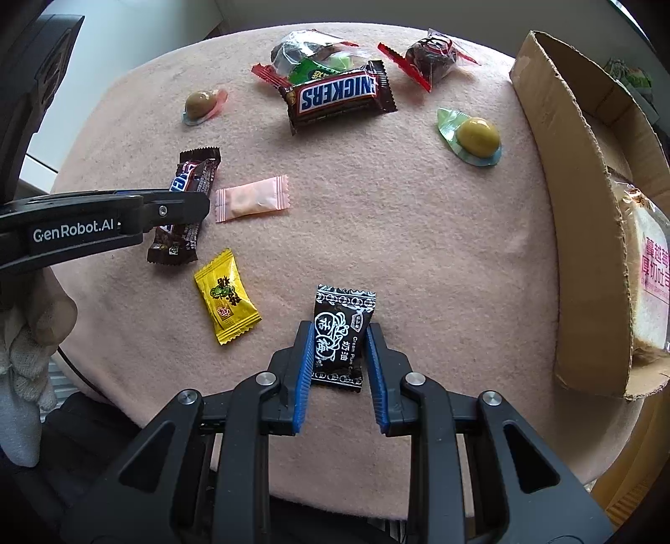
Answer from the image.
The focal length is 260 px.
Between the small black candy at x=341, y=335 and the pink sachet at x=251, y=201, the more distant from the lens is the pink sachet.
Seen from the camera, the surface at x=264, y=95 lies at a depth of 169 mm.
The range from the camera to the surface at x=307, y=168 is 151 mm.
Between the surface at x=542, y=260 and the surface at x=149, y=294, the more distant from the lens is the surface at x=149, y=294.
From where the picture was taken, the surface at x=157, y=257 is about 136 mm away.
Relative to the camera, the yellow candy at x=226, y=301 sits at a depth of 128 mm.
The z-distance from the camera to the surface at x=421, y=246 is 134 mm.
